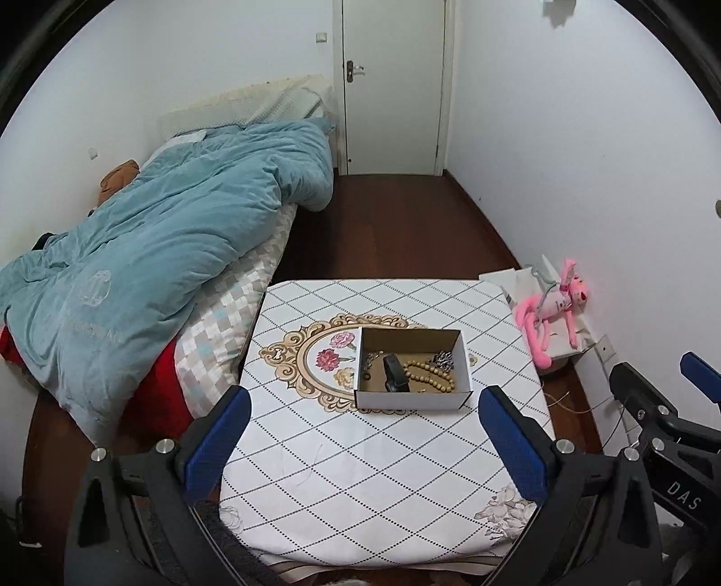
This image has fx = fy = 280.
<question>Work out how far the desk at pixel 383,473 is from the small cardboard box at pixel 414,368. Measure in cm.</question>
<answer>approx. 20.0 centimeters</answer>
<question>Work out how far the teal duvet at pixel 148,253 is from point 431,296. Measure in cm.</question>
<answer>approx. 62.9 centimeters</answer>
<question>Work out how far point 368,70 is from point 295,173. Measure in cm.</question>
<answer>approx. 157.8 centimeters</answer>
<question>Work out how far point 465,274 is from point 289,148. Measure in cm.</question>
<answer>approx. 110.3 centimeters</answer>
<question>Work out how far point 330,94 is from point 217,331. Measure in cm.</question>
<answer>approx. 201.5 centimeters</answer>
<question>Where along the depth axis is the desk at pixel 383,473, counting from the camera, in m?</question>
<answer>approx. 0.363 meters</answer>
